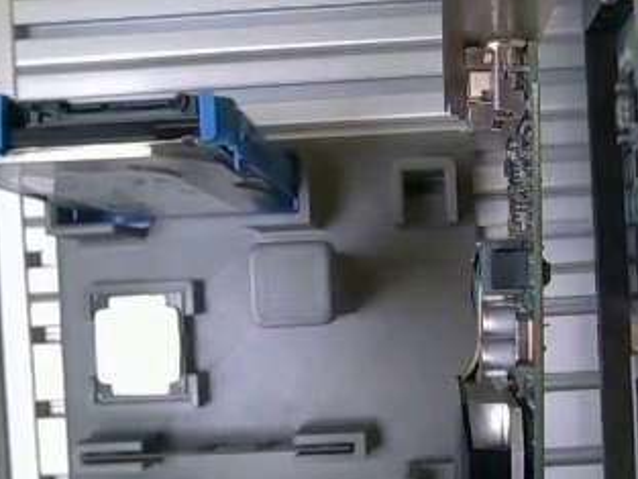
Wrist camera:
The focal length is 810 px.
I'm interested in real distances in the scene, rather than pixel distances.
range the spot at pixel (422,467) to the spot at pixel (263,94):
21.0 cm
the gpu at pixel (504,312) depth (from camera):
15.5 cm
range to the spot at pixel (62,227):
40.1 cm
